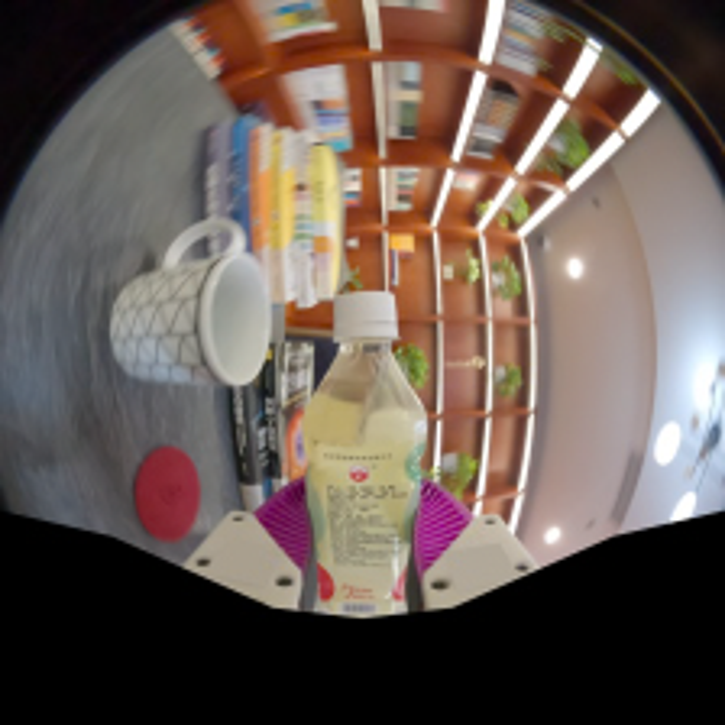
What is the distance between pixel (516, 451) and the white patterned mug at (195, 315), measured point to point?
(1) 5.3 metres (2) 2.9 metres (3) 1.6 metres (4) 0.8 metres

2

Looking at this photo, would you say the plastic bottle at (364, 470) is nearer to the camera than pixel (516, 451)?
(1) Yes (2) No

1

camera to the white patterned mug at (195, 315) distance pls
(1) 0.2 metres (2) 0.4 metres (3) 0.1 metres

3

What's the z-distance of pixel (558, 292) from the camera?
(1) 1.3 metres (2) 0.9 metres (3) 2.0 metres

3

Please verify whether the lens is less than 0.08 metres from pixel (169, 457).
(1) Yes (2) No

2

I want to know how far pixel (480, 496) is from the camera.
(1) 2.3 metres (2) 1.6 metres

1

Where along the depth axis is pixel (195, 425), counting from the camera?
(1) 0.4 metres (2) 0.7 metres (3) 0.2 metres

3

